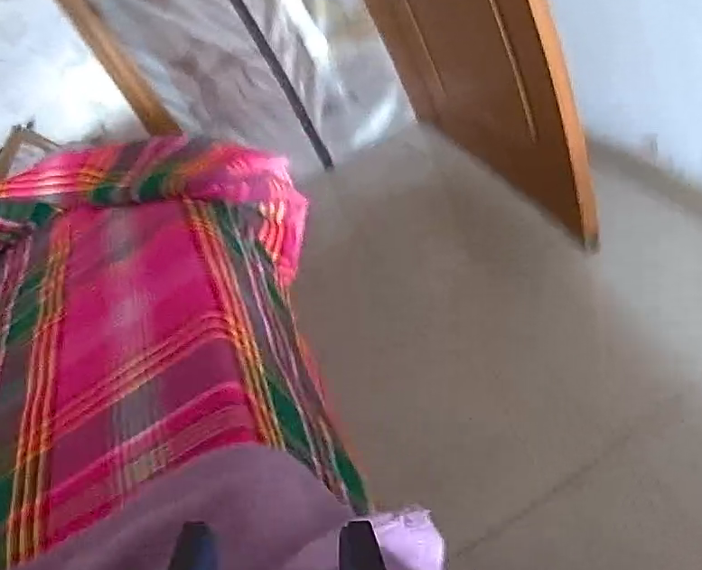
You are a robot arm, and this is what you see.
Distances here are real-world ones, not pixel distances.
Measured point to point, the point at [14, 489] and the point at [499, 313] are 1.070 m apart.
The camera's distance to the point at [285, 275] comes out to 0.550 m.
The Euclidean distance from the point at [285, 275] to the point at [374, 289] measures 0.872 m.
